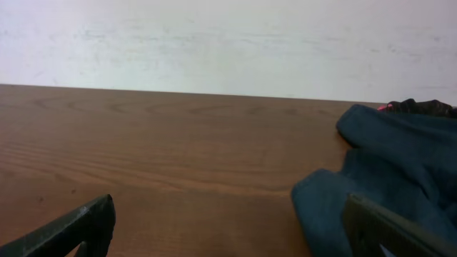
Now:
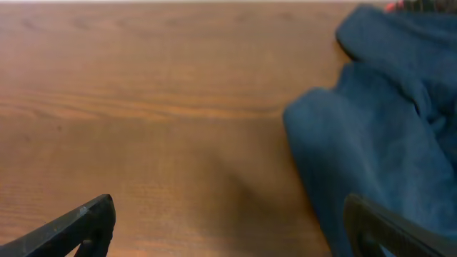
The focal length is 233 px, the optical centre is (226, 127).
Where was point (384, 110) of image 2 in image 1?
[392, 193]
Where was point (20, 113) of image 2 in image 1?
[42, 176]
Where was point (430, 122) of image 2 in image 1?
[443, 208]
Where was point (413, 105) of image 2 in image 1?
[419, 188]
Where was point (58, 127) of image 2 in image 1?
[74, 191]
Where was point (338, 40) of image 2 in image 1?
[339, 131]
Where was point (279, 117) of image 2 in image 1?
[288, 196]
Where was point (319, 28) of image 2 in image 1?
[321, 121]
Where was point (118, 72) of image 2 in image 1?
[139, 147]
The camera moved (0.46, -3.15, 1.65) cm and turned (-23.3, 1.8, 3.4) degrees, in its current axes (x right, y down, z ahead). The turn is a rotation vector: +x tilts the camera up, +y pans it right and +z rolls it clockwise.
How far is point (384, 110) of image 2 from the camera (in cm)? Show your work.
Same point in image 1: (392, 193)
Lens distortion: small
With the camera's turn undone = (392, 193) rotated by (23.3, -1.8, -3.4) degrees = (379, 87)
Disparity in y = 87 - 110 = -23 px
Pixels from centre = 87 - 127 = -40 px
Depth = (focal length * move down - pixels from centre * move ahead) / disparity = (233 * (-3.15) - (-40) * 1.65) / (-23) = (-733.95 - (-66)) / (-23) = -667.95 / (-23) = 29.0 cm
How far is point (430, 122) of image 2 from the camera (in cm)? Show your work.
Same point in image 1: (443, 208)
Lens distortion: small
With the camera's turn undone = (443, 208) rotated by (23.3, -1.8, -3.4) degrees = (422, 98)
Disparity in y = 98 - 122 = -24 px
Pixels from centre = 98 - 127 = -29 px
Depth = (focal length * move down - pixels from centre * move ahead) / disparity = (233 * (-3.15) - (-29) * 1.65) / (-24) = (-733.95 - (-47.85)) / (-24) = -686.1 / (-24) = 28.6 cm
